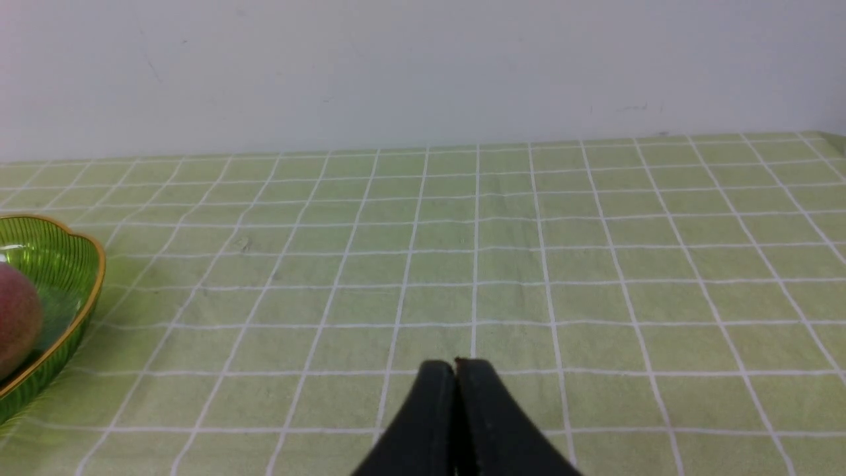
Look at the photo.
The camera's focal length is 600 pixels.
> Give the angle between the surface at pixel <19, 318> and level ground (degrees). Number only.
84
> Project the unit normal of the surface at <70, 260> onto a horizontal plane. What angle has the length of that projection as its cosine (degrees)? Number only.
31
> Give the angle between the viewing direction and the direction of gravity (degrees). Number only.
56
